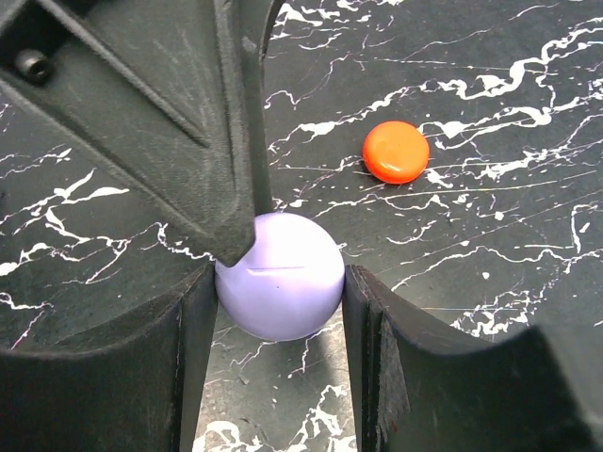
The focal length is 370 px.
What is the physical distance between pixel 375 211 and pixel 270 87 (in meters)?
0.139

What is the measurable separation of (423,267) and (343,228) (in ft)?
0.210

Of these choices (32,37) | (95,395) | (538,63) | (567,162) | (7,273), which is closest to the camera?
(95,395)

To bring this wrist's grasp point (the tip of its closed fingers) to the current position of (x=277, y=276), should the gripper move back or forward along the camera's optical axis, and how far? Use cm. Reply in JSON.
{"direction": "back", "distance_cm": 1.9}

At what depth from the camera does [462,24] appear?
1.105 ft

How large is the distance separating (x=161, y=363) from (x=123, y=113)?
0.064 metres

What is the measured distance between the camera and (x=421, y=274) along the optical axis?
0.265m

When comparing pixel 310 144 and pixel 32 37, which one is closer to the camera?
pixel 32 37

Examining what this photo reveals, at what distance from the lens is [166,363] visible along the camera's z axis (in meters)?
0.087

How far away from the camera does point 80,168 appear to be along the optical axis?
0.289 meters

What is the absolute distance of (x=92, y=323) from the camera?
0.253 m

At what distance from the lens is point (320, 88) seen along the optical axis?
1.029ft

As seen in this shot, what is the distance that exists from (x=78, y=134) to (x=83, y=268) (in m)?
0.206

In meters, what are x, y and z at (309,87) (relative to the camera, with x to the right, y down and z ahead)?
(0.006, -0.121, 0.314)

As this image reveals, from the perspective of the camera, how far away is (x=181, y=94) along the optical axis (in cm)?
9.7

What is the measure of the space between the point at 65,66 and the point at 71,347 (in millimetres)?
69

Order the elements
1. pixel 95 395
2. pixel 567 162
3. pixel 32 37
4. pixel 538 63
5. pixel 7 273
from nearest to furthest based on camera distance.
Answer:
pixel 95 395 < pixel 32 37 < pixel 7 273 < pixel 567 162 < pixel 538 63

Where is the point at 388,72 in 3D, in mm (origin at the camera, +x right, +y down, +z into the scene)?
(75, -136, 319)

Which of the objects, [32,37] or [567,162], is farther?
[567,162]

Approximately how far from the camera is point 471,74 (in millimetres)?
320

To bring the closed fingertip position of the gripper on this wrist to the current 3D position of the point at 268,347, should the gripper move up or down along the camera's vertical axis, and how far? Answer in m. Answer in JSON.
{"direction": "down", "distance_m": 0.063}

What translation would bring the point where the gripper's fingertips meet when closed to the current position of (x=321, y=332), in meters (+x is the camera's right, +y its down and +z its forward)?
(0.021, 0.054, 0.103)

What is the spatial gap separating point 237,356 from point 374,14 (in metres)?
0.317

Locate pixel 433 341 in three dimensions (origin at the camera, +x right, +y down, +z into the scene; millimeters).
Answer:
(25, 21, 69)

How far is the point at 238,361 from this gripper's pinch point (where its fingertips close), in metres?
0.125

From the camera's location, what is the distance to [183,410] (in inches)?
3.93

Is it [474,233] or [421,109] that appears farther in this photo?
[421,109]
